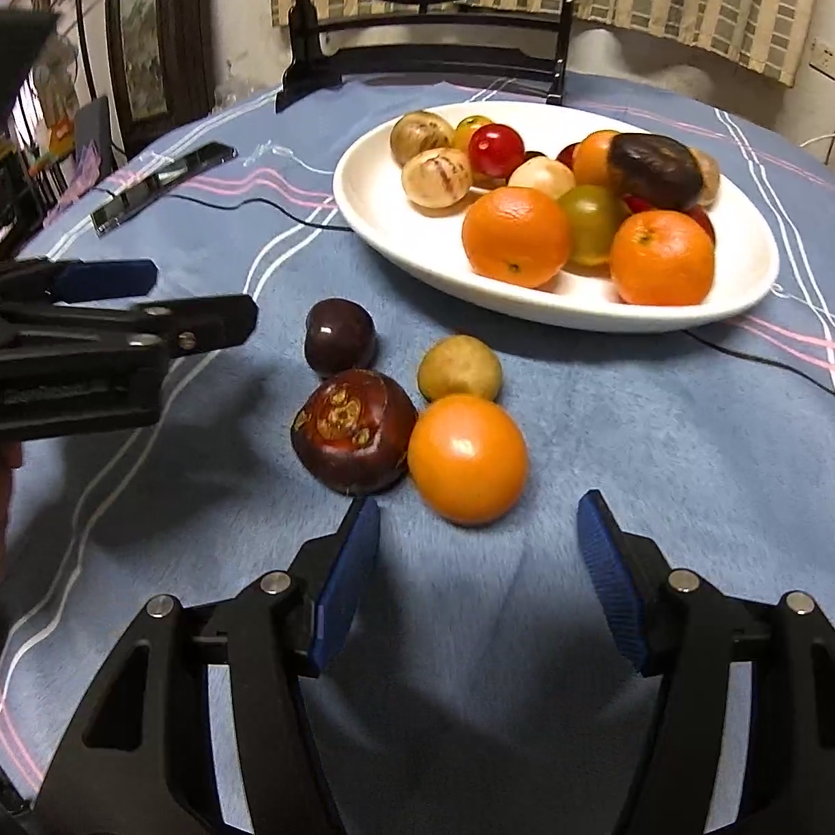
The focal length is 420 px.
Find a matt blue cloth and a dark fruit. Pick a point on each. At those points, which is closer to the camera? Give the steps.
Matt blue cloth: at (480, 700), depth ≈ 9.2 cm
Dark fruit: at (351, 430), depth ≈ 12.2 cm
Compare the depths: 9.2 < 12.2
Closer: matt blue cloth
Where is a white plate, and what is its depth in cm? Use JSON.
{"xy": [745, 251], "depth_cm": 19.5}
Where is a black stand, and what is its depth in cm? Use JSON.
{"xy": [314, 69], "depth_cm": 40.9}
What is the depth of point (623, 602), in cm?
7.8
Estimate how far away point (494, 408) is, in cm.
11.8
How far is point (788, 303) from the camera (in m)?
0.19
